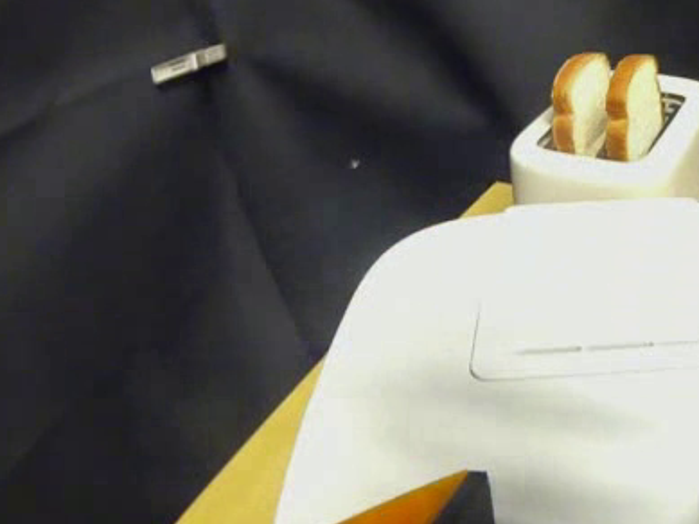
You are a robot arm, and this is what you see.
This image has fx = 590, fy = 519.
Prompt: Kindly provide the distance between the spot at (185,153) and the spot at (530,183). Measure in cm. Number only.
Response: 53.7

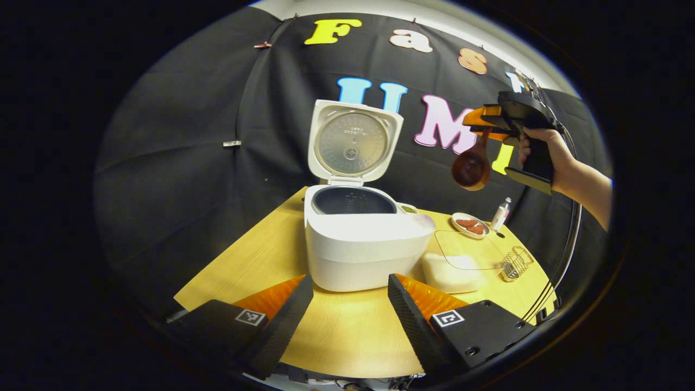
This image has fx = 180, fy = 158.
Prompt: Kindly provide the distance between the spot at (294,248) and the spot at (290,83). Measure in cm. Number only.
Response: 85.0

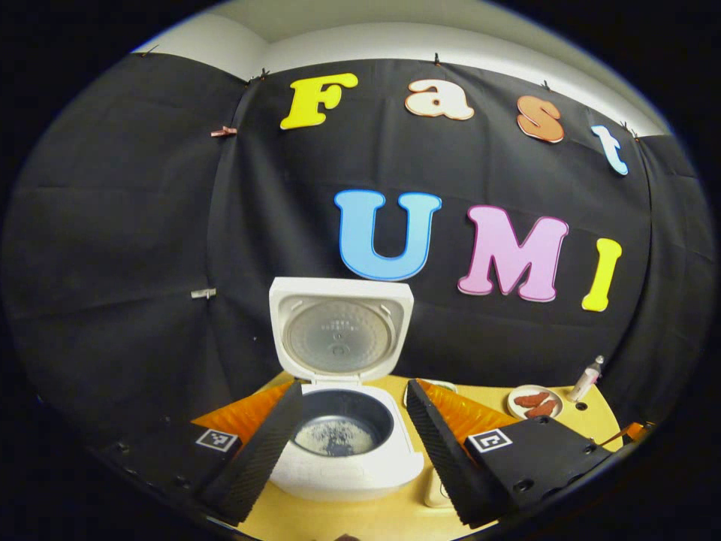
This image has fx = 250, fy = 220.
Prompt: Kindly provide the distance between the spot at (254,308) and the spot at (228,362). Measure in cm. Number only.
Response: 31.1

